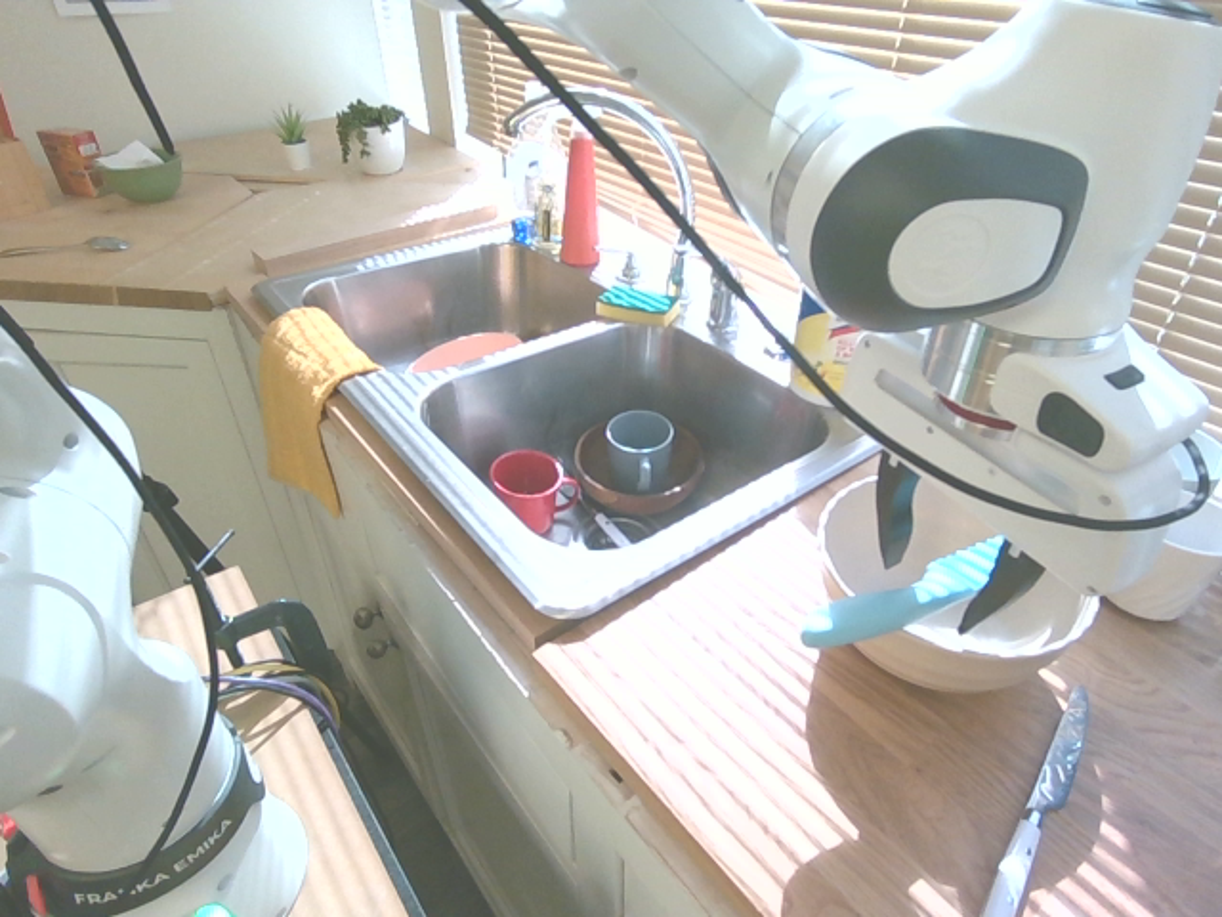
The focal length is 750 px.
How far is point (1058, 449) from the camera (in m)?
0.36
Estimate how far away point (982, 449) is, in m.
0.41
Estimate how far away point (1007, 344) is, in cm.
35.1
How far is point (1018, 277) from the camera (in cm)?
30.0
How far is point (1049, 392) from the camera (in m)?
0.34
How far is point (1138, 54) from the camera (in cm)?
27.5
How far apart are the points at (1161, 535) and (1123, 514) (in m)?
0.03
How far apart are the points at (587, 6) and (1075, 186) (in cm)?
20.6
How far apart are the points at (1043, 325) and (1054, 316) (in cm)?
0.6
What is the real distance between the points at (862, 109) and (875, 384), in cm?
20.6
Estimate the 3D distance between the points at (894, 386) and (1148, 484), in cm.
15.0
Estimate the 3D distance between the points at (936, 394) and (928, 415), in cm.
1.4
